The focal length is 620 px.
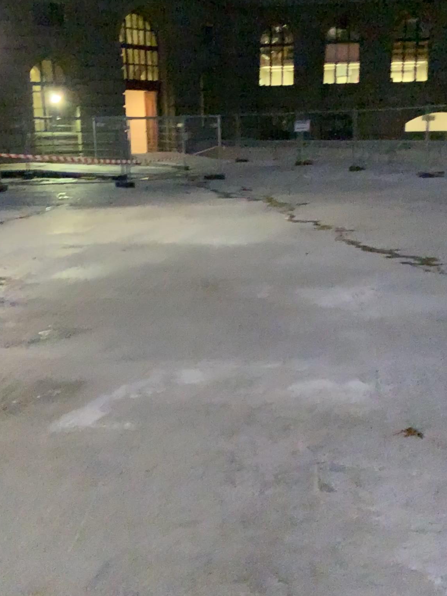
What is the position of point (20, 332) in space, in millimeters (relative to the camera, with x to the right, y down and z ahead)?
(-1526, 256, 4677)

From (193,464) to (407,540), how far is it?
3.23 feet

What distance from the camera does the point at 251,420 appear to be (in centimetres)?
326

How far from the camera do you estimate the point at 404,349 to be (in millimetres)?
4269

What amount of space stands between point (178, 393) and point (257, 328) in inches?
49.5

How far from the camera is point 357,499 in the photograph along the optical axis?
99.6 inches

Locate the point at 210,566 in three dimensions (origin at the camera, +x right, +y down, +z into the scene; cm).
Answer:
(-4, 92, 215)

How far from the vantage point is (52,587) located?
6.77ft

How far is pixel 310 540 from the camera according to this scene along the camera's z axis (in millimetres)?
2281

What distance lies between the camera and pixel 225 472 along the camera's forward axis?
275 centimetres

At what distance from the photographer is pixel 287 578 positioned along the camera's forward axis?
2088mm

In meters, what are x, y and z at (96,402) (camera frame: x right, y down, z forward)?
(-0.71, 0.59, 3.50)

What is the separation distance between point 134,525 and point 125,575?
28 centimetres

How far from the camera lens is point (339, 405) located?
342 centimetres

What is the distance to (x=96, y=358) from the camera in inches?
163

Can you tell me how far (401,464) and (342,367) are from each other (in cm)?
122
